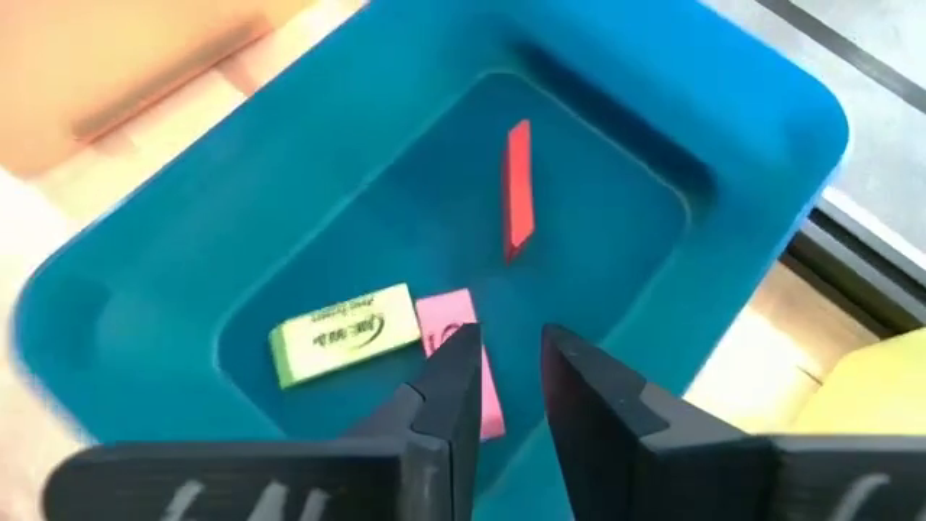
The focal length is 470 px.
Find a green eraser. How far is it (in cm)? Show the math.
Pixel: (343, 336)
Opposite edges: (273, 359), (416, 308)
Apparent span = √((416 − 273)² + (359 − 308)²) = 152 px
Physical span ≈ 5.1 cm
Distance from the camera = focal length × physical span ÷ apparent span = 470 × 5.1 ÷ 152 = 15.8 cm
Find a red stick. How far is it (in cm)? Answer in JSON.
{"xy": [517, 188], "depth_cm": 16.3}
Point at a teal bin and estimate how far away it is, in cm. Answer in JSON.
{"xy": [724, 130], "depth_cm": 15.6}
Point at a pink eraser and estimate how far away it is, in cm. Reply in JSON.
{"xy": [446, 311], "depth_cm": 16.3}
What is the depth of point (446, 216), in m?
0.180
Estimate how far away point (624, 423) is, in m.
0.063
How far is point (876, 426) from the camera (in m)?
0.127
